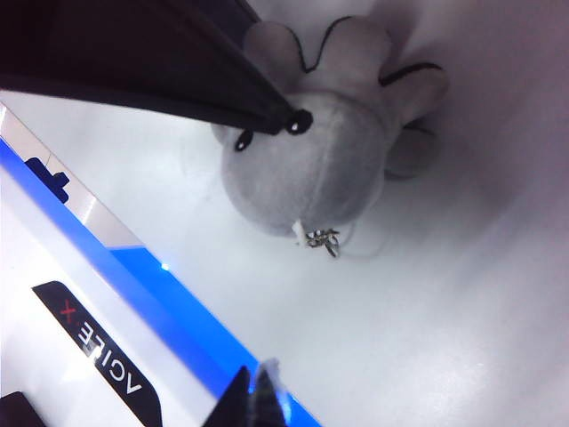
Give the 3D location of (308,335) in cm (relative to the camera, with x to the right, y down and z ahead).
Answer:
(0.9, 6.2, 20.4)

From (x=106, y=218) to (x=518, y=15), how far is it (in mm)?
256

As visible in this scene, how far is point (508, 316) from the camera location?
161mm

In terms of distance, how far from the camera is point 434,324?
0.572ft

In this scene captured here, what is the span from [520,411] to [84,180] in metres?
0.280

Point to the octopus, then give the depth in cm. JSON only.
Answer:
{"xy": [311, 170], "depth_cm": 12.2}

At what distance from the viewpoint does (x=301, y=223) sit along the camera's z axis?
13.0 centimetres

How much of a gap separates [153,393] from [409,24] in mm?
246

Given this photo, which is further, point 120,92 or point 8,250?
point 8,250

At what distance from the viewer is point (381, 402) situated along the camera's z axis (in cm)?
18.8

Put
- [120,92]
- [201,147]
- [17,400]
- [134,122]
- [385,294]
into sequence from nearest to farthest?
[120,92]
[385,294]
[201,147]
[134,122]
[17,400]

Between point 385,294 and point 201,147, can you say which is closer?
point 385,294

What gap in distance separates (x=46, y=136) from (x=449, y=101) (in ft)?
0.898

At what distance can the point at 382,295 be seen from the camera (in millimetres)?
184

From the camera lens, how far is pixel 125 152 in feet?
0.841

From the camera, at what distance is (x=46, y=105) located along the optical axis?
0.292 metres

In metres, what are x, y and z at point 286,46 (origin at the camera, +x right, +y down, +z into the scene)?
(-0.001, -0.052, 0.128)

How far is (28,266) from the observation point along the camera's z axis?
0.306 m
